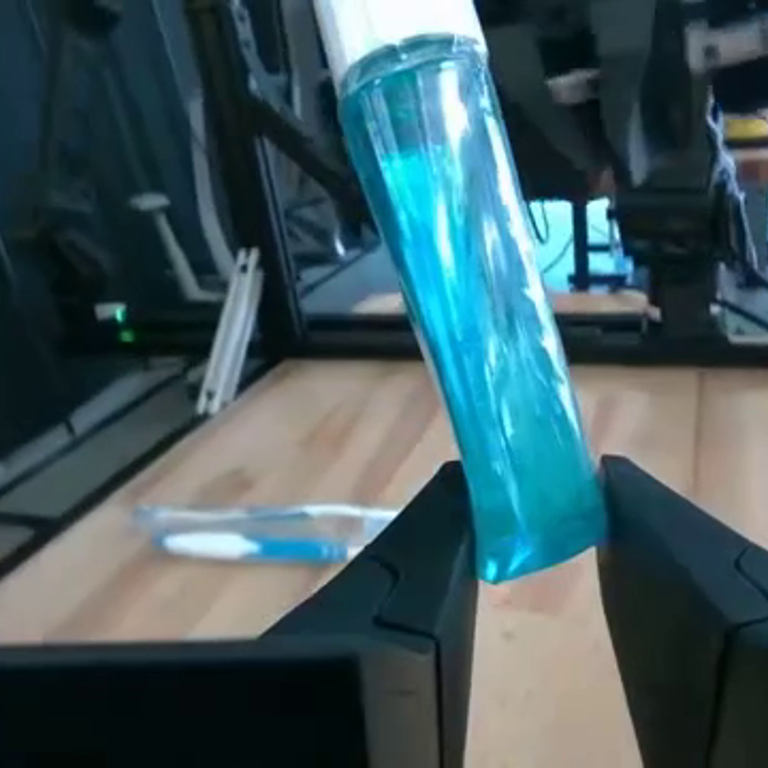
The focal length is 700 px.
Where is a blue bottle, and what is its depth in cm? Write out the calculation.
Position in the image: (425, 131)
Edge pixels: (403, 293), (533, 259)
Apparent size = √((533 − 403)² + (293 − 259)²) = 134 px
Physical size ≈ 1.9 cm
Distance from the camera = focal length × physical size ÷ apparent size = 700 × 1.9 ÷ 134 = 9.9 cm
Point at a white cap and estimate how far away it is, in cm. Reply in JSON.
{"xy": [372, 33], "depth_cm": 9.6}
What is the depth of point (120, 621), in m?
0.350
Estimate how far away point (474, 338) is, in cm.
9.4
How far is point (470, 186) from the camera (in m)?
0.095
